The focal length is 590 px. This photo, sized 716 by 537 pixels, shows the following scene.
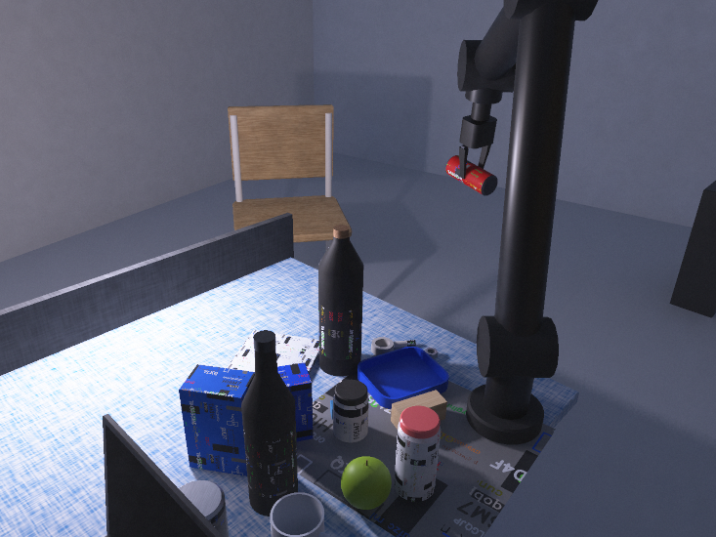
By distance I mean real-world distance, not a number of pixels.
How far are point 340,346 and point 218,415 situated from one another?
1.056 feet

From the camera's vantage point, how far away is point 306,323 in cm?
138.3

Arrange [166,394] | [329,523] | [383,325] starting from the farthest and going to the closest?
[383,325] → [166,394] → [329,523]

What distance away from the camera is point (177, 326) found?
136.1 cm

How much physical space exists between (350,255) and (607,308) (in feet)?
6.385

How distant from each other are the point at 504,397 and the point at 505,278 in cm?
21.8

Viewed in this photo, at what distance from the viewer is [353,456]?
1012 millimetres

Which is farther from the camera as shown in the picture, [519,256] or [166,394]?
[166,394]

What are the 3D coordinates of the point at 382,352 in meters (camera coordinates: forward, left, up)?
(1.267, -0.052, -0.181)

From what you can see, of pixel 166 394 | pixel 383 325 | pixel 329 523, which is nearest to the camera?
pixel 329 523

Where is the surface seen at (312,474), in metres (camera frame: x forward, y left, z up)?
(0.975, 0.076, -0.339)

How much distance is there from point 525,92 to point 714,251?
2070 mm

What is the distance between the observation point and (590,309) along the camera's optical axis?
8.716 feet

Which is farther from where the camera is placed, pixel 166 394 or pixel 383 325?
pixel 383 325

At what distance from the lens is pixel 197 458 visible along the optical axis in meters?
0.970

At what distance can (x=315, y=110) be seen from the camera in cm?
238.6

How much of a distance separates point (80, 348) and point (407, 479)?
0.785m

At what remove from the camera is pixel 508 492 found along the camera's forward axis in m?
0.948

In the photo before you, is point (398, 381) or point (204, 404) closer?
point (204, 404)

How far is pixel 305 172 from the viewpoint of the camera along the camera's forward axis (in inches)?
98.17

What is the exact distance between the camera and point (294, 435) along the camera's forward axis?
0.864 m

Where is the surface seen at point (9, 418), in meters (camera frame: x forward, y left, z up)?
(1.080, 0.633, -0.272)

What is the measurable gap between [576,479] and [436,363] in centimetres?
85.8
